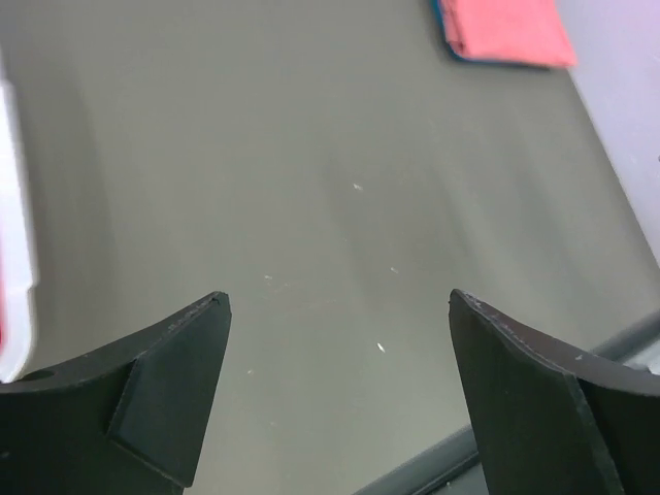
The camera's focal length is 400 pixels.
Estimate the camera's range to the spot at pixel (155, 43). 42.4 cm
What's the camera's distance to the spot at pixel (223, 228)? 40.2 cm
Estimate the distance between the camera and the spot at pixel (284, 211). 43.2 cm
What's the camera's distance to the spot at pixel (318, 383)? 39.9 cm
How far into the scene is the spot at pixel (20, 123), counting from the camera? 35.5 cm
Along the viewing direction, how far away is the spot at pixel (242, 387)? 37.1 cm
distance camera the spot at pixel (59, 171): 35.7 cm
